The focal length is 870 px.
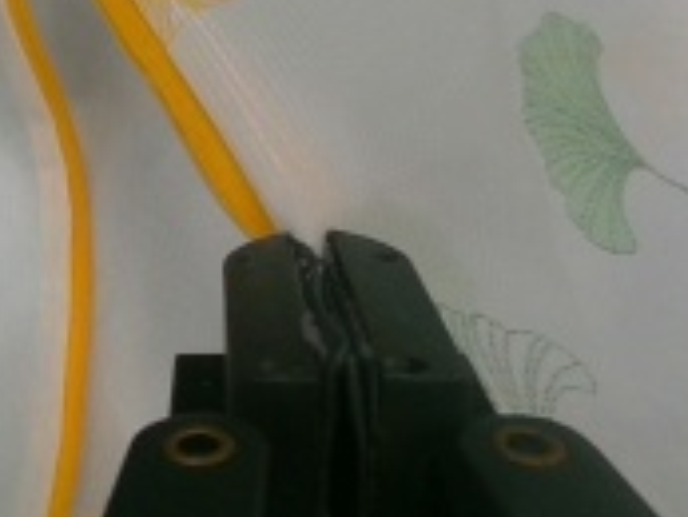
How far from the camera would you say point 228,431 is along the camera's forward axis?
0.075 m

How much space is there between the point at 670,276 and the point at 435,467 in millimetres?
170

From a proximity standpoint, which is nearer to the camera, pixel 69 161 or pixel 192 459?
pixel 192 459

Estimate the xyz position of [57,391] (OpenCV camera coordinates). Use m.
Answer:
(-0.076, 0.035, 0.222)

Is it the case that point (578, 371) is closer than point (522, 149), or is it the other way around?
point (578, 371)

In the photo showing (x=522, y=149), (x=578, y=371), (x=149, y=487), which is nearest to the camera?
(x=149, y=487)

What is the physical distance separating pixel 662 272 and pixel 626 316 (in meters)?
0.016

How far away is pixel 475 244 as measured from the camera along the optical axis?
23.6cm

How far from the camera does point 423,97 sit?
0.251m

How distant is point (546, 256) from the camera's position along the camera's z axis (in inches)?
9.24

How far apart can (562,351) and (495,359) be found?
1.7 centimetres

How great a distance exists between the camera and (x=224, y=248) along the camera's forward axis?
0.237 m

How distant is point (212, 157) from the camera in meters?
0.181

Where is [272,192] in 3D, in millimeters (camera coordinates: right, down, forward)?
(-15, -14, 179)

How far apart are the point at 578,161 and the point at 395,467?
181 mm

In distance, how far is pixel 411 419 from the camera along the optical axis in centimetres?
8.1

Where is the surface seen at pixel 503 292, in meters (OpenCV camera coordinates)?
(0.040, 0.009, 0.231)

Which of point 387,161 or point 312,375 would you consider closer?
point 312,375

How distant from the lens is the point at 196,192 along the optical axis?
24.5 centimetres

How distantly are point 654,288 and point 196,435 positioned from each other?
0.180 metres

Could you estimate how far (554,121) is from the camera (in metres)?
0.251

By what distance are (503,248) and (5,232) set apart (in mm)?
141

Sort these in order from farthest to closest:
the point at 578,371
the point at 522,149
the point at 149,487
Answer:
the point at 522,149, the point at 578,371, the point at 149,487
